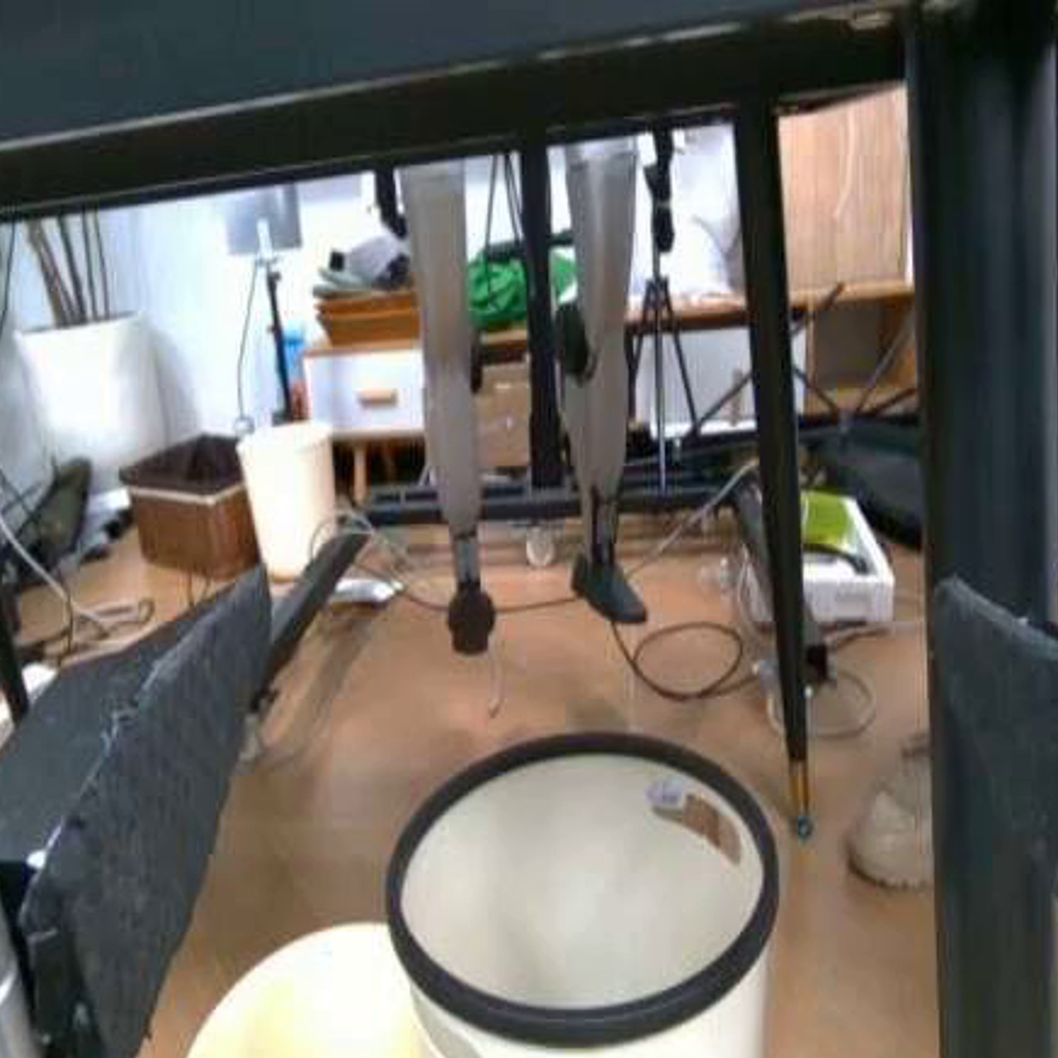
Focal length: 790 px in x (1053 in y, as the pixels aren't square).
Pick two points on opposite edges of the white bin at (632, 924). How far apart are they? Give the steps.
Actual size ≈ 20.6 cm
Edges: (389, 924), (772, 924)
Size in the image = 772 - 389 = 383 px
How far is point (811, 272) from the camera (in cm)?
212.8
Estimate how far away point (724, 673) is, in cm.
156.6
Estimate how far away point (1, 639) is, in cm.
126.0
